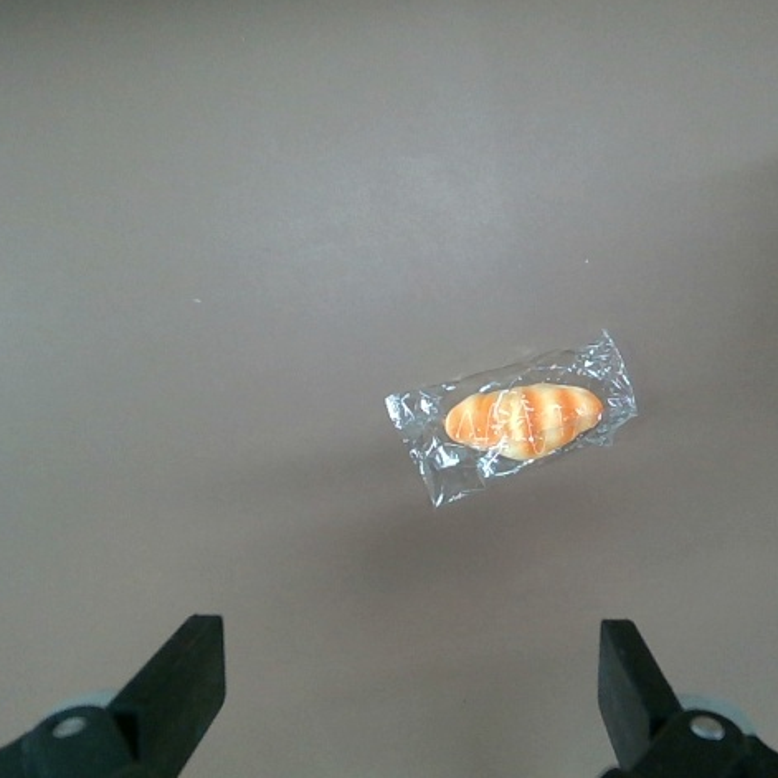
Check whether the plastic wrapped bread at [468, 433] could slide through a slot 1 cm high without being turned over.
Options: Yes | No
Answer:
No
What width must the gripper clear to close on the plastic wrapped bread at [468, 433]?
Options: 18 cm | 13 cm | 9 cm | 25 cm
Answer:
9 cm
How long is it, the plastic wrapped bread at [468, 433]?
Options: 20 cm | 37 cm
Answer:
20 cm
